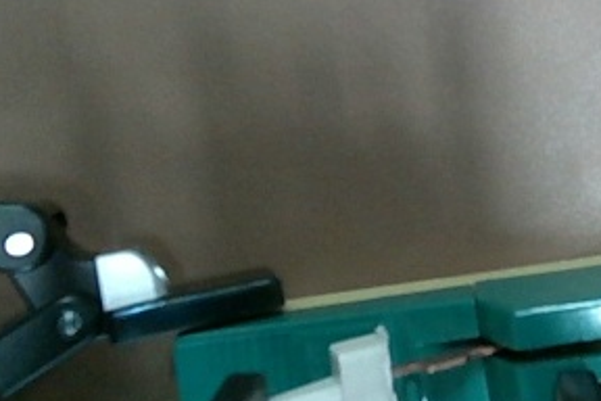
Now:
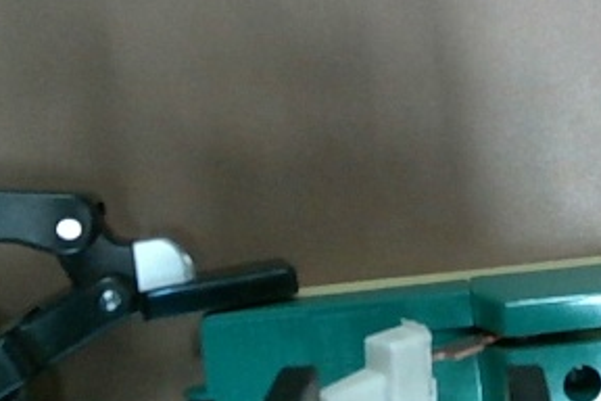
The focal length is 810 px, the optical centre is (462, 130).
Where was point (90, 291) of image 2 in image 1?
[48, 313]
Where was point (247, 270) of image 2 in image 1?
[226, 283]
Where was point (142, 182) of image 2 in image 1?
[111, 189]
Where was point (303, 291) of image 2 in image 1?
[291, 303]
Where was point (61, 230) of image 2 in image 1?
[10, 246]
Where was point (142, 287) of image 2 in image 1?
[108, 306]
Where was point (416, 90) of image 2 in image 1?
[409, 76]
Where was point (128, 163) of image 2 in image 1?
[94, 169]
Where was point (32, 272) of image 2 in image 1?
out of view
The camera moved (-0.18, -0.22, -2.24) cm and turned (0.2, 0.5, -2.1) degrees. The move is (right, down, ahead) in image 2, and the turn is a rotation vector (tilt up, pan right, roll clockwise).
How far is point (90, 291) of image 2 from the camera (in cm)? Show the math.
In image 1: (48, 313)
Lens distortion: small
With the camera's turn undone = (48, 313) rotated by (-0.2, -0.5, 2.1) degrees = (32, 301)
Disparity in x = 32 − 90 = -58 px
Pixels from centre = 32 − 462 = -430 px
Depth = (focal length × move right − pixels from centre × move ahead) / disparity = (810 × (-0.18) − (-430) × (-2.24)) / (-58) = (-145.8 − 963.2) / (-58) = -1109 / (-58) = 19.1 cm
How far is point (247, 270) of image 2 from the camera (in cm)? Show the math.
In image 1: (226, 283)
Lens distortion: small
With the camera's turn undone = (226, 283) rotated by (-0.2, -0.5, 2.1) degrees = (213, 277)
Disparity in x = 213 − 247 = -34 px
Pixels from centre = 213 − 462 = -249 px
Depth = (focal length × move right − pixels from centre × move ahead) / disparity = (810 × (-0.18) − (-249) × (-2.24)) / (-34) = (-145.8 − 557.76) / (-34) = -703.56 / (-34) = 20.7 cm
